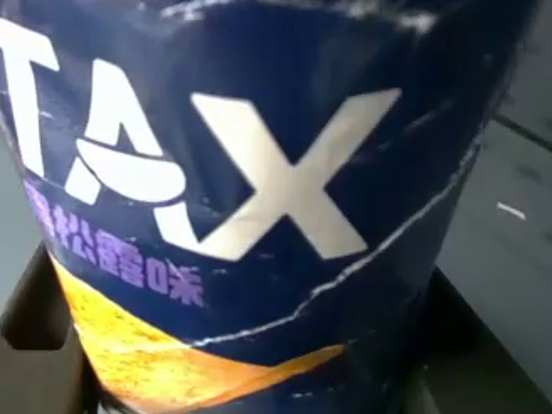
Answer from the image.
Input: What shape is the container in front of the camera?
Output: It is rounded, like a cylinder or a cup.
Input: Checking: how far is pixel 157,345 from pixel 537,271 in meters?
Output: 0.261
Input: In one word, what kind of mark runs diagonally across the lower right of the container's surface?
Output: Crease
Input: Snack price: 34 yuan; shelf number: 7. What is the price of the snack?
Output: The snack costs 34 yuan.
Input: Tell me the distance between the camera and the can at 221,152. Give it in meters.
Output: 0.045
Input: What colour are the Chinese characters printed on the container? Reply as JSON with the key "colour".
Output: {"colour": "purple"}
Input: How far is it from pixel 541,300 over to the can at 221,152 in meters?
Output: 0.269
